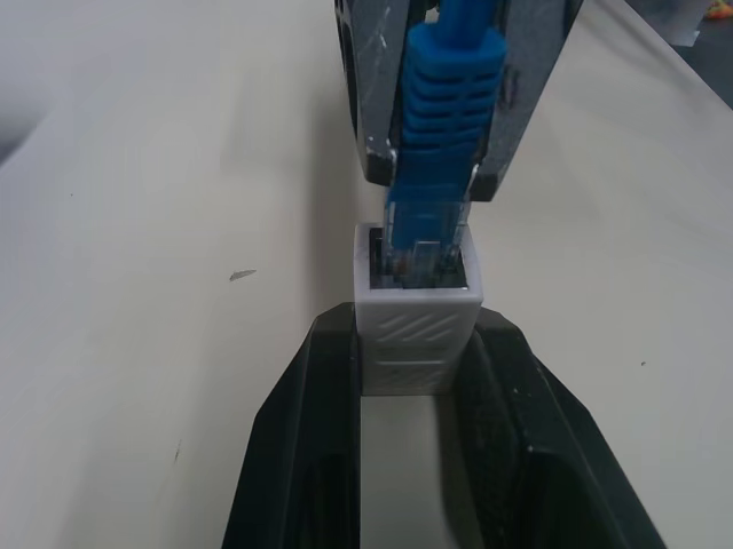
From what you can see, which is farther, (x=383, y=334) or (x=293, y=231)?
(x=293, y=231)

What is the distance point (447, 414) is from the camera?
9.0 centimetres

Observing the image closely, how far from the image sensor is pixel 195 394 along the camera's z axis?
0.310 feet

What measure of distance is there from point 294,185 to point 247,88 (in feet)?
0.212

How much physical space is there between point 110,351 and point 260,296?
0.035 meters

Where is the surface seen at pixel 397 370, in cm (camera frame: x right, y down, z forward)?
(0.6, 1.7, 8.4)

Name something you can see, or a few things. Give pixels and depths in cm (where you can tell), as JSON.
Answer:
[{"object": "white coupler", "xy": [414, 327], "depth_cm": 7.5}, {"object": "blue cable", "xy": [441, 126]}]

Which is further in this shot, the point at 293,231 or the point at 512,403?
the point at 293,231

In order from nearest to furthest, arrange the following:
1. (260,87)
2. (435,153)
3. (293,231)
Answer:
(435,153)
(293,231)
(260,87)

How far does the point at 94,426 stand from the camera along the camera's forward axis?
0.090 metres

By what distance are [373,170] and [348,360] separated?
2.9cm

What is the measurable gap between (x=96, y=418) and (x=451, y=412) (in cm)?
7.2

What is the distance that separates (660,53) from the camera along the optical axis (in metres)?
0.212

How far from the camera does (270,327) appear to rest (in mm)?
105

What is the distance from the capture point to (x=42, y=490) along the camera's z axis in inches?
3.24

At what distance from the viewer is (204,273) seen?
115 millimetres

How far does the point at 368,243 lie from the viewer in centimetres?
7.9

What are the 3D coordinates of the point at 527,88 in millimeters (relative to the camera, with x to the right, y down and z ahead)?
(21, -25, 60)
